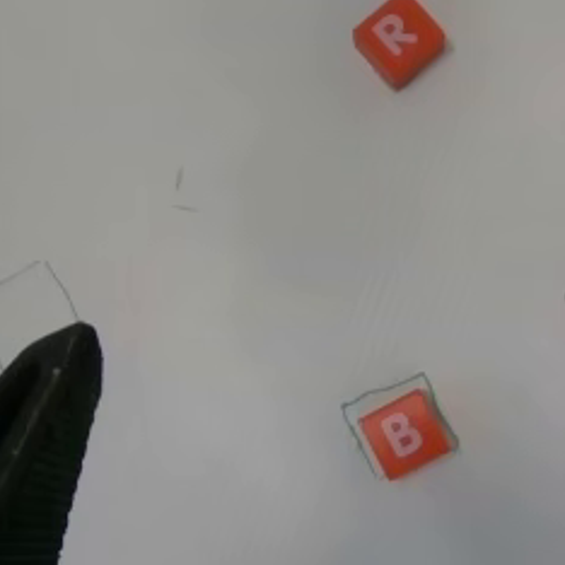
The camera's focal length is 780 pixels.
Question: How much jaw opening does the block located at [397, 37] require? I need it in cm.
Answer: 3.3

